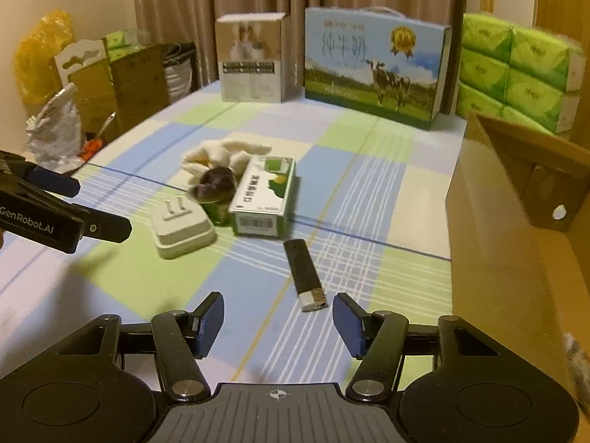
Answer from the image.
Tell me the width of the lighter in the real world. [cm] To grasp the lighter, the gripper must open about 2.2 cm.
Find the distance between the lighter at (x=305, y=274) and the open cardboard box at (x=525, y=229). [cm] In the real scene, the lighter and the open cardboard box are separated by 18.4 cm, point to point.
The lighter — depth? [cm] The z-distance from the camera to the lighter is 27.0 cm.
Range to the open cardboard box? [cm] Judging by eye, the open cardboard box is 12.8 cm from the camera.
